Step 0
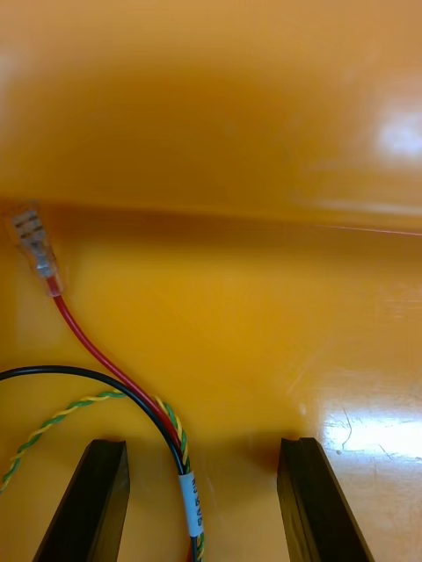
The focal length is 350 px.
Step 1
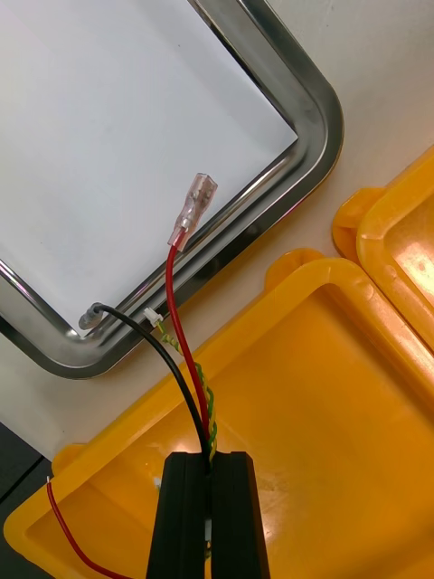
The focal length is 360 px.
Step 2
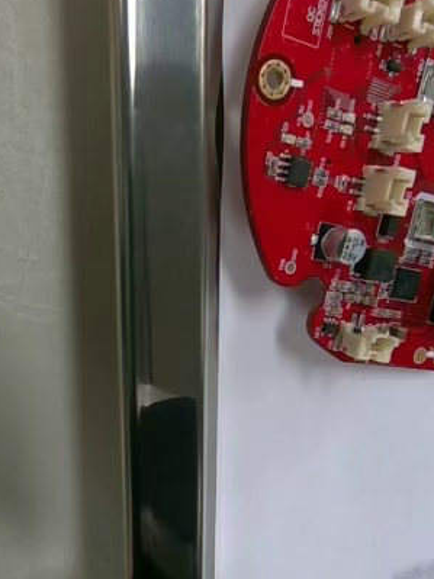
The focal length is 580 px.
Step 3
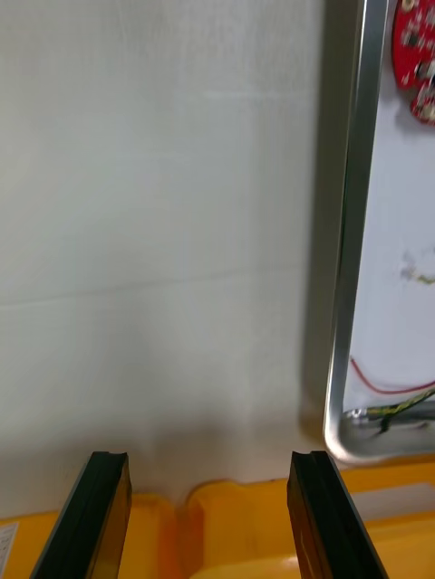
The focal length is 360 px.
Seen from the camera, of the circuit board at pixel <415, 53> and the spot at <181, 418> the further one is the spot at <181, 418>.
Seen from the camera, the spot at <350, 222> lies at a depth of 192 mm.
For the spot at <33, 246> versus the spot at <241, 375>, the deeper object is the spot at <241, 375>.
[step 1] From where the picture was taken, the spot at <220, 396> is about 288 mm away.
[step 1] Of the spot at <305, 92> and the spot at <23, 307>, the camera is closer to the spot at <305, 92>.
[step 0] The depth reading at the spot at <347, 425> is 101 mm.
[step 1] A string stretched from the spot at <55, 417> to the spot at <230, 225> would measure 220 mm.
